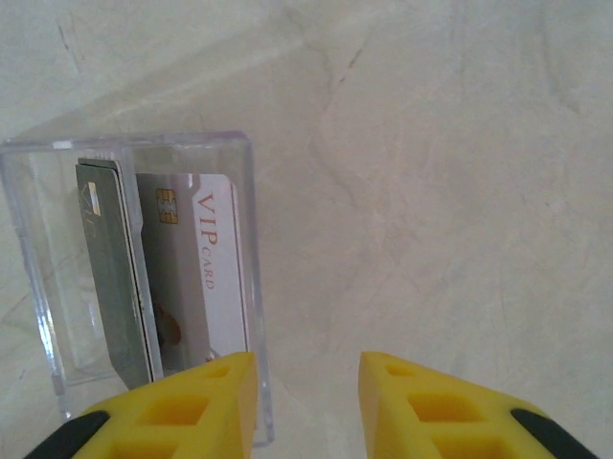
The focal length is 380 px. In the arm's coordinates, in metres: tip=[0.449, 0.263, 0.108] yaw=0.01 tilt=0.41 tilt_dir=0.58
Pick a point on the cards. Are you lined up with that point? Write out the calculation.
Cards: at (196, 288)
Spot straight below the gripper: (241, 266)
Error right in the picture ~ -0.023 m
Error up in the picture ~ 0.010 m (measured in the arm's xy plane; from this camera angle, the point appears below the landing spot)
Picture right, in the arm's axes = (cos(yaw), sin(yaw)) = (cos(0.01), sin(0.01)) = (1.000, 0.010)
Picture up, in the arm's axes = (-sin(yaw), cos(yaw)) = (-0.010, 1.000)
Move = error right * picture right + error up * picture up = -0.023 * (1.000, 0.010) + 0.010 * (-0.010, 1.000) = (-0.023, 0.010) m
New position = tip + move = (0.449, 0.263) + (-0.023, 0.010) = (0.426, 0.273) m
Length of the move = sqrt((-0.023)**2 + 0.010**2) = 0.025 m
Lined up (within 0.02 m)? 0.025 >= 0.02, so no
